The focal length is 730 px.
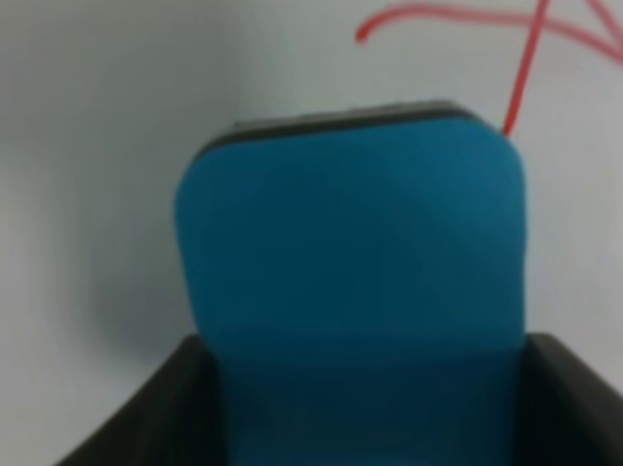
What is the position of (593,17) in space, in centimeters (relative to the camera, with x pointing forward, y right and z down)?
(15.7, 6.0, -4.6)

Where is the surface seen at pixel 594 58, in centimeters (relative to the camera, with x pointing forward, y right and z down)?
(15.9, 6.1, -3.8)

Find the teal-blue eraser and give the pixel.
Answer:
(347, 258)

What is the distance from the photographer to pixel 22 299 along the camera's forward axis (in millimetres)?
172

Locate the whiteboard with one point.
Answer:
(47,112)

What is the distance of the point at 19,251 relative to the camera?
0.170 m

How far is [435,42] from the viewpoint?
15.8 cm

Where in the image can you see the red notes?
[538,21]

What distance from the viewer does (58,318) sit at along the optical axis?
173mm

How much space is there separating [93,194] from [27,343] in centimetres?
4.0

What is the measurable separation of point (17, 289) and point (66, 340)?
16 mm

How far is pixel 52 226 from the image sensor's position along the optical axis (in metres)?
0.168

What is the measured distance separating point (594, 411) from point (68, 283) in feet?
0.402

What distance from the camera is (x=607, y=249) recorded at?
0.553ft

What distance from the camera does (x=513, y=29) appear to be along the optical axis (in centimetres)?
15.8

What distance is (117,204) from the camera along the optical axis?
0.167 meters

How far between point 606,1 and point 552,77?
0.019 metres
